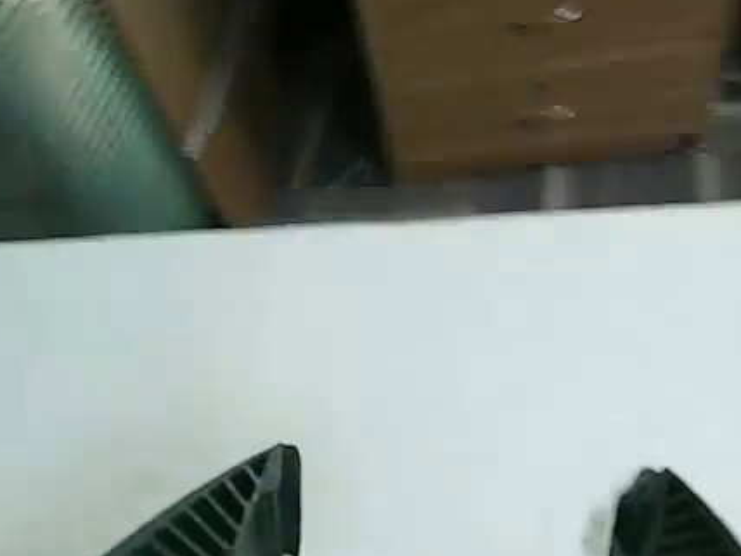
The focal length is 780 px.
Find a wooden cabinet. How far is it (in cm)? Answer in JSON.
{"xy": [541, 45], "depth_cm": 132.0}
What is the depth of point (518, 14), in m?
1.278
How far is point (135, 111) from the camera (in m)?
1.279
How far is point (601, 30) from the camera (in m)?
1.280
